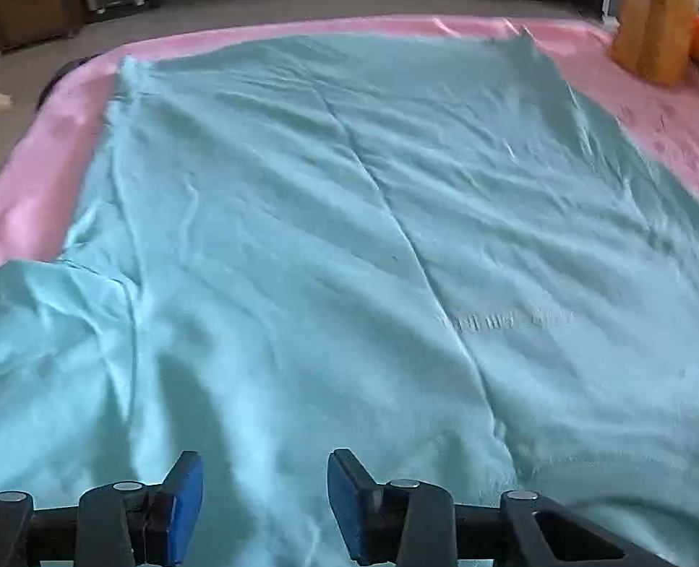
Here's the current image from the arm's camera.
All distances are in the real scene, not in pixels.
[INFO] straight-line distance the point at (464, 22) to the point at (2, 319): 50.1 centimetres
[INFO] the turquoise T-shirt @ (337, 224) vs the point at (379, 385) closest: the point at (379, 385)
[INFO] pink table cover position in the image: (648, 94)
